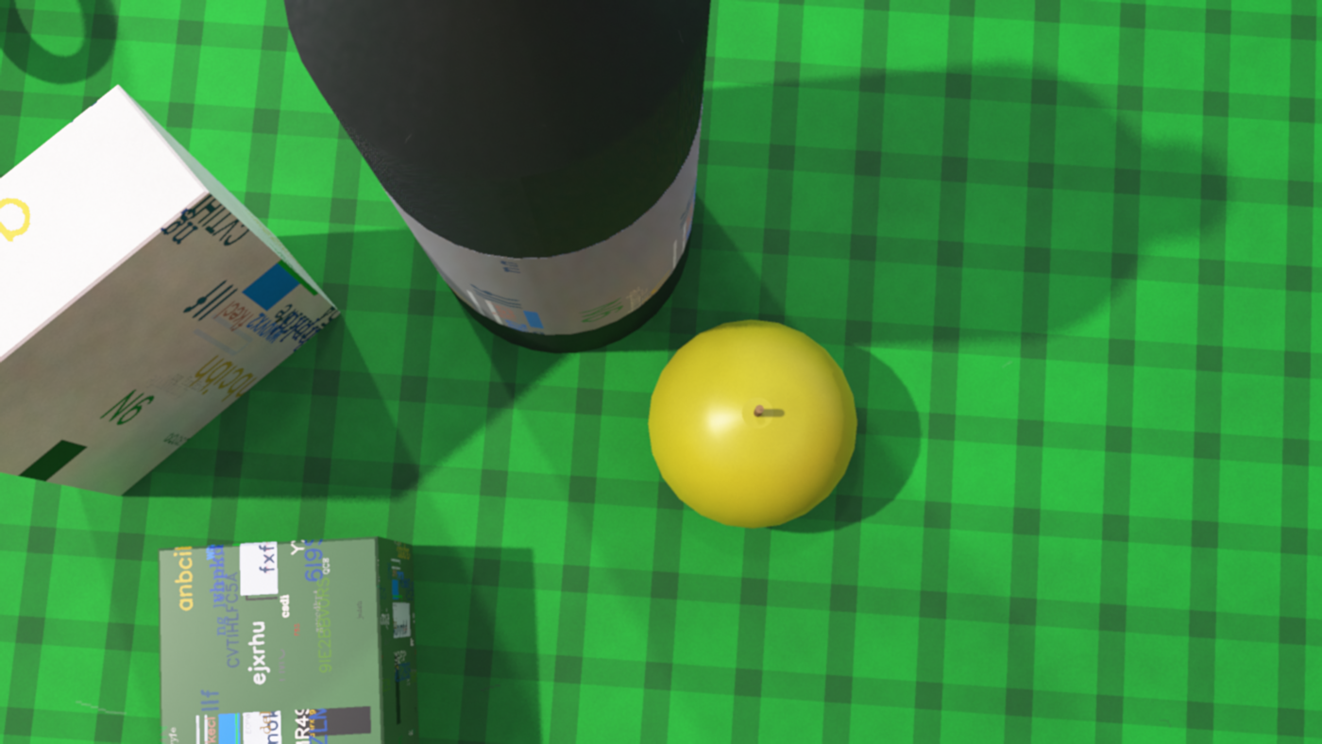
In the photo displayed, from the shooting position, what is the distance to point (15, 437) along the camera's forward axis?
0.441 metres

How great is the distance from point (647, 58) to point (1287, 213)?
0.328 meters

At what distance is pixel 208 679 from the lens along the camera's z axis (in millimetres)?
478

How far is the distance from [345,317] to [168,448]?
0.072m

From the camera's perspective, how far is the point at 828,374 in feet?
1.675

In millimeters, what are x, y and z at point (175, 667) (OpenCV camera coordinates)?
(-140, 85, 479)

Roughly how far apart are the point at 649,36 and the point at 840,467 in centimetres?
22.2

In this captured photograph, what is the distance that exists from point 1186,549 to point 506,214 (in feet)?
0.977

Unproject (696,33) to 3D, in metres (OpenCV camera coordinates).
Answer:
(0.007, -0.068, 0.335)

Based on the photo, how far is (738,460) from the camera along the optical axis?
499 millimetres

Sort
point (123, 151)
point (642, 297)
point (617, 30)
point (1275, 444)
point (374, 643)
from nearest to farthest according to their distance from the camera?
point (617, 30) < point (123, 151) < point (374, 643) < point (642, 297) < point (1275, 444)

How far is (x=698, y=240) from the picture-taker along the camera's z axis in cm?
56.8

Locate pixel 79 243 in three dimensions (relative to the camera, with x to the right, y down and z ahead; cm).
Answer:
(-13.9, -3.1, 39.7)

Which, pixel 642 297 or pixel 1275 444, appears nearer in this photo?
pixel 642 297

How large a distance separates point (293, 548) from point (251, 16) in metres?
0.203

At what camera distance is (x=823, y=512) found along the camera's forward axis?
1.820 ft

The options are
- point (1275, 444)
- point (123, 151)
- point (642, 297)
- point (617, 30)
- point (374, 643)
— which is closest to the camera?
point (617, 30)

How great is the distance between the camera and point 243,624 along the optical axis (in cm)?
48.0

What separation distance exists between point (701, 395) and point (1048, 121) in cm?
16.9

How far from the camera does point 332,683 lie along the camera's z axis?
1.568 feet

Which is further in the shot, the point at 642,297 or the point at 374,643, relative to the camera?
the point at 642,297

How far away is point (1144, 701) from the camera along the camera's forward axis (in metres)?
0.546
